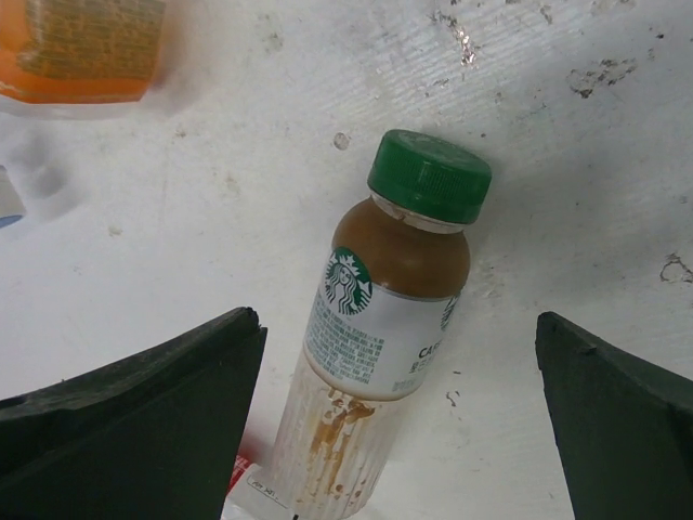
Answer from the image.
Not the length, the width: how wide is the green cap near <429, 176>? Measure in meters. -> ~0.038 m
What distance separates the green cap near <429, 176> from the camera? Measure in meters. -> ~0.145 m
